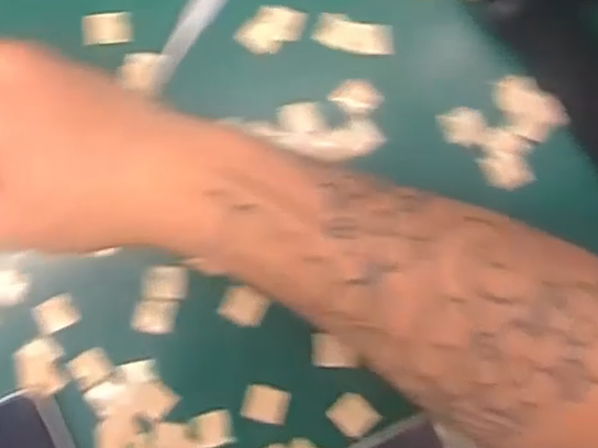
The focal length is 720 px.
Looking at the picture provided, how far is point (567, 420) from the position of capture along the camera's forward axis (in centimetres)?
30.2

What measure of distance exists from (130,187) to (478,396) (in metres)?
0.156

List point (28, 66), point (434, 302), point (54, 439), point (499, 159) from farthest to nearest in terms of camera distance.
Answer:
1. point (499, 159)
2. point (54, 439)
3. point (434, 302)
4. point (28, 66)

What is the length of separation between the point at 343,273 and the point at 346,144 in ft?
0.312

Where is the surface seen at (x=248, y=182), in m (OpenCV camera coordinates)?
(-0.021, -0.016, 0.282)

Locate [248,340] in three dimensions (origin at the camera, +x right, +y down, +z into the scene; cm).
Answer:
(-2.7, 5.6, 36.0)

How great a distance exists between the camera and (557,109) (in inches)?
15.03

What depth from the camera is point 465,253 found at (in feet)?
0.996

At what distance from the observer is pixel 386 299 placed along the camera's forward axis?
0.295m

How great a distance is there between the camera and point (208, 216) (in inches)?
10.88

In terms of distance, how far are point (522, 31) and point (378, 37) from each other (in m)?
0.070

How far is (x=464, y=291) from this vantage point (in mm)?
297

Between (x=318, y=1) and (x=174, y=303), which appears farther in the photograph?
(x=318, y=1)

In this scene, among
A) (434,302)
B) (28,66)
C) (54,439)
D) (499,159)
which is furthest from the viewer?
(499,159)

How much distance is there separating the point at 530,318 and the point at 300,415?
4.80 inches

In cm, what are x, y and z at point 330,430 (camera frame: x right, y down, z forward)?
(1.1, 9.6, 36.5)

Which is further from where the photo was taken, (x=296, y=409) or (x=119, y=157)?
(x=296, y=409)

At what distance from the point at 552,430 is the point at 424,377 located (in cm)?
4.6

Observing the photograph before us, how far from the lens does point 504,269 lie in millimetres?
305

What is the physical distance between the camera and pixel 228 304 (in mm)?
355

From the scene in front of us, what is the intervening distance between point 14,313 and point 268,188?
0.487 feet

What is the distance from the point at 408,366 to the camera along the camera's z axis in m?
0.307

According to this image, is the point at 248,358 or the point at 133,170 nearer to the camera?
the point at 133,170
